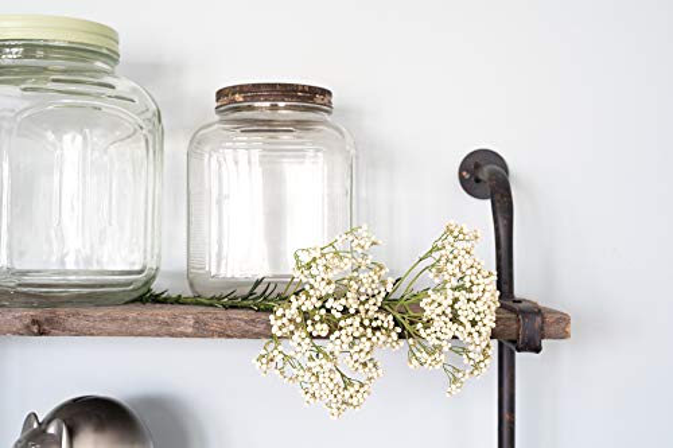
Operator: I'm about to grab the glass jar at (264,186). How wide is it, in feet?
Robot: Maybe 0.6 feet.
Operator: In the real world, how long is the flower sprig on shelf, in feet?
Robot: 1.1 feet end to end.
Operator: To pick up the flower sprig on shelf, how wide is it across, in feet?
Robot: About 0.5 feet, judging by the image.
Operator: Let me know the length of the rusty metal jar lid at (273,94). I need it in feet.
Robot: It comes to about 0.4 feet.
